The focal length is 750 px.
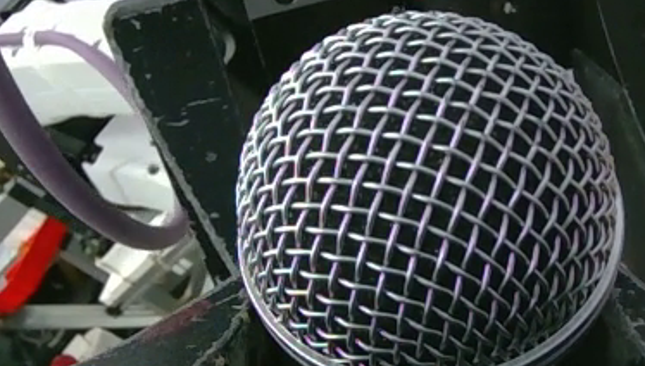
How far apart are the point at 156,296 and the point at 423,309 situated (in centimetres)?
145.7

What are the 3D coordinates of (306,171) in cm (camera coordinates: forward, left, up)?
(9.2, 0.2, 0.1)

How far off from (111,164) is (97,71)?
11.8 cm

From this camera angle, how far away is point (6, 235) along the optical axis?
0.866 metres

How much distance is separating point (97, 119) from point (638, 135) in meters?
0.404

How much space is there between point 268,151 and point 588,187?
0.136ft

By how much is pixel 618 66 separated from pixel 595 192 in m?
0.086

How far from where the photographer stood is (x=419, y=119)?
0.288ft

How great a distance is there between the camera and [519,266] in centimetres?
8.8

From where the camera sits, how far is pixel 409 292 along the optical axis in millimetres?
89

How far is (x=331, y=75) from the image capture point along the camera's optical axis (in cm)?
9.4

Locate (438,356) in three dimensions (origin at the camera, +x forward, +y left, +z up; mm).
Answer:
(92, -14, -21)

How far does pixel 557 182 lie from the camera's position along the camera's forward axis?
3.53 inches

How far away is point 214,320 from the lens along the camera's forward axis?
0.321 ft

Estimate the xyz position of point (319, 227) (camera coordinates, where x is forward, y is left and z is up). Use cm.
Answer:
(9.1, 0.0, -0.5)

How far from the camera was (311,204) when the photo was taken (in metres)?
0.092

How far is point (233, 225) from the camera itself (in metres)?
0.170
